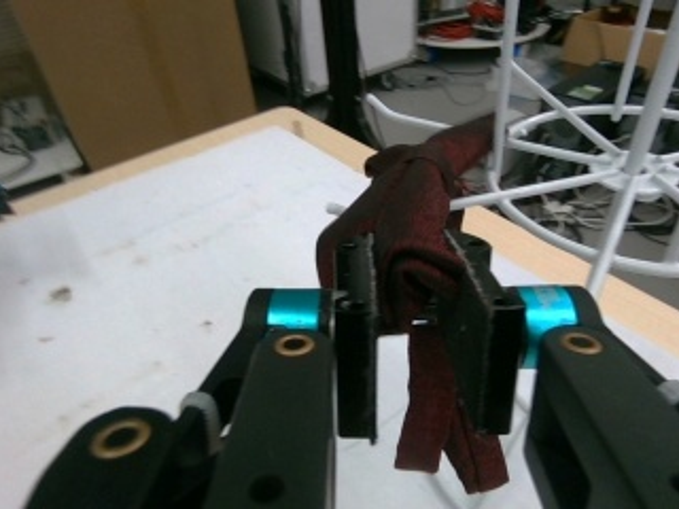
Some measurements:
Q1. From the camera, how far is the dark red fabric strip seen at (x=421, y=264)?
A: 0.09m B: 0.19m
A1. A

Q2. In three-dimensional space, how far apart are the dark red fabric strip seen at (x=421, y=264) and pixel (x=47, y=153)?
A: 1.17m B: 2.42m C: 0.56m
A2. B

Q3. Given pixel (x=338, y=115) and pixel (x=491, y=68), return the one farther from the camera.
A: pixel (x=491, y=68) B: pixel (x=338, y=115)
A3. A

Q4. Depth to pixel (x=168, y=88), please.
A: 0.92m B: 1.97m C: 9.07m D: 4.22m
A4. B

